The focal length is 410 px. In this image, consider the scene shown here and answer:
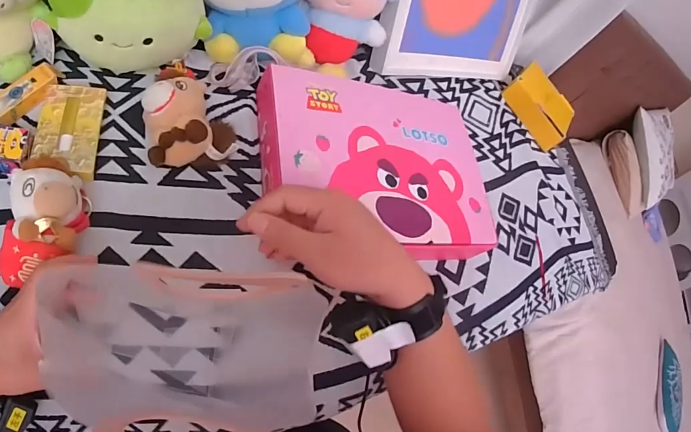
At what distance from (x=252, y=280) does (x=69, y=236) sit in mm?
195

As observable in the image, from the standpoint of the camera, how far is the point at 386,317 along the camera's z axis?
1.060 feet

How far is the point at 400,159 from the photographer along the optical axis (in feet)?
1.70

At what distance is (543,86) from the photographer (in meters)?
0.89

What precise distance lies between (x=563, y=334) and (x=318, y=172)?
1.08 metres

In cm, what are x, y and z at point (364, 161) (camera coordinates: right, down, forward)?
(2.4, -6.5, 48.8)

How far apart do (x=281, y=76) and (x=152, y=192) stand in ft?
0.69

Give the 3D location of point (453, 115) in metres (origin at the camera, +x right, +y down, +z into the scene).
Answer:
(0.179, -0.158, 0.630)

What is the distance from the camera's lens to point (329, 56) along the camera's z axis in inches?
23.08

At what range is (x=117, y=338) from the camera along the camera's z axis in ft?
1.10

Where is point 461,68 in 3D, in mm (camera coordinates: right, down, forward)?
(252, -300, 788)

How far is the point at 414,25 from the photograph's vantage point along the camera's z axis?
644mm

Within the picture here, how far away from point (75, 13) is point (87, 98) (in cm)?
10.8

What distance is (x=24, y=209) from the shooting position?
287 mm

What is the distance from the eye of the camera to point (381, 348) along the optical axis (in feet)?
1.08

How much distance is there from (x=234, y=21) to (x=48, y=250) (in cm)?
36.7

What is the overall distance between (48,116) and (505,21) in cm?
86.2

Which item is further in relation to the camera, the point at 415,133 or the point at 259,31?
the point at 415,133

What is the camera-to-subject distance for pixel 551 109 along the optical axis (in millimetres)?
890
